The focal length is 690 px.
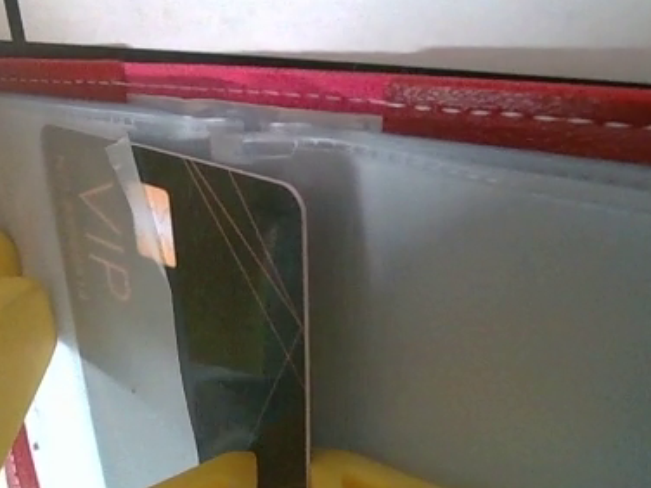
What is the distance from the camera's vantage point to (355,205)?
7.5 centimetres

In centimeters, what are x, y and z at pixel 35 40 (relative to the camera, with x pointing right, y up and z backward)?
(-4.7, 3.3, -10.6)

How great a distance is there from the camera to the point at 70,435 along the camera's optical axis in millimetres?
138

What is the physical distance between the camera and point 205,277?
0.296 ft

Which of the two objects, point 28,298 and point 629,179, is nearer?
point 629,179

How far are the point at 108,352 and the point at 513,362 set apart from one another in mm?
71

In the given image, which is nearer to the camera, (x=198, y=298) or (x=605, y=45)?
(x=605, y=45)

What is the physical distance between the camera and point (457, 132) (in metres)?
0.07

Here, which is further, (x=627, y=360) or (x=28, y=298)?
(x=28, y=298)

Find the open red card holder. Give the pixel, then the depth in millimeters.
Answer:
(547, 116), 64 millimeters

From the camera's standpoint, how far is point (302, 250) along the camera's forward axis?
0.255ft

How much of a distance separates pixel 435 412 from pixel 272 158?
35mm

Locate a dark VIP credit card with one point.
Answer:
(186, 314)

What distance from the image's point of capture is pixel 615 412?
0.224 ft

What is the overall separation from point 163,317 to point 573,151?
6.2 centimetres

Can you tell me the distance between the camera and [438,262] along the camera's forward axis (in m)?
0.07

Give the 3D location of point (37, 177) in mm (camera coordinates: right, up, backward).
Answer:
(-48, 11, -111)

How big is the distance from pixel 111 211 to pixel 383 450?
0.05 m

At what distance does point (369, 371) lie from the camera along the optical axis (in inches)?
3.27
